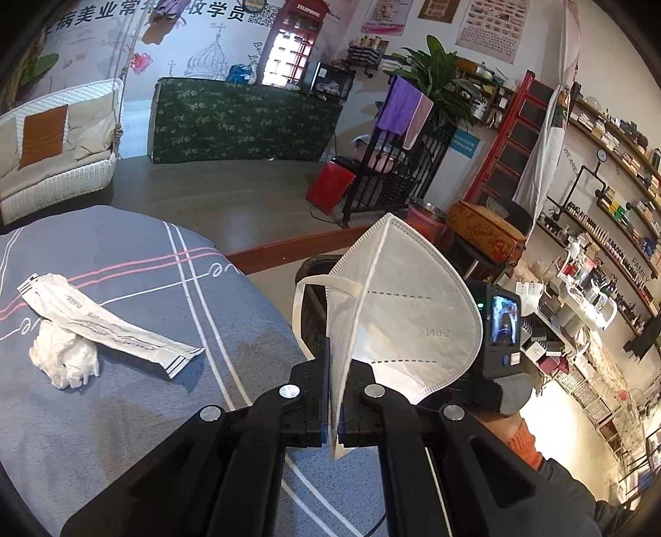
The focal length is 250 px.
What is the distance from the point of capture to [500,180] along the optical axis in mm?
1409

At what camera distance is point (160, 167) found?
1478 millimetres

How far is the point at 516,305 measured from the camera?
7.36 inches

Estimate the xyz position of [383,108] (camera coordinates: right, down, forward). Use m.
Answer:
(0.261, -0.838, 1.043)

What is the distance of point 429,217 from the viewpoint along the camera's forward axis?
5.619 feet

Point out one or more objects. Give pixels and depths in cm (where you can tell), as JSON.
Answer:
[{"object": "white swing sofa", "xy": [54, 144]}, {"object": "crumpled white tissue", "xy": [64, 359]}, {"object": "long white wrapper", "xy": [108, 326]}, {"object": "white folded face mask", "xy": [405, 318], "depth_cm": 13.6}, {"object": "grey striped tablecloth", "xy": [136, 413], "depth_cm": 12.0}]

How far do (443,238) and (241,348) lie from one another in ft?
6.290

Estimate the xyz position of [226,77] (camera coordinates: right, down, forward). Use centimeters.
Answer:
(-96.6, -182.8, 163.7)

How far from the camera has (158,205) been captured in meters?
1.115

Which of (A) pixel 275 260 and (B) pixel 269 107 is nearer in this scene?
(A) pixel 275 260

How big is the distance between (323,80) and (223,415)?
281.5 centimetres

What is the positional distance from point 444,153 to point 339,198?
3.514 ft

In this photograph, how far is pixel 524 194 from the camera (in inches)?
50.26

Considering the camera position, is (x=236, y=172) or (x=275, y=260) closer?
(x=275, y=260)

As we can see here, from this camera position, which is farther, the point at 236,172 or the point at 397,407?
the point at 236,172

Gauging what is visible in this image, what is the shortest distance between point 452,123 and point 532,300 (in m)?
1.388

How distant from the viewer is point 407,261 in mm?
121

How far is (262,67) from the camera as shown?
173.2 cm
